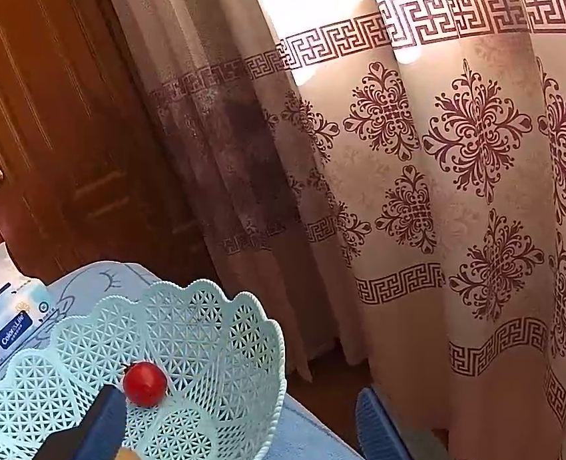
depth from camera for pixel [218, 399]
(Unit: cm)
About 22.8 cm.
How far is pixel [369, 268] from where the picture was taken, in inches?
About 25.8 in.
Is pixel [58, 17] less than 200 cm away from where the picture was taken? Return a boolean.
True
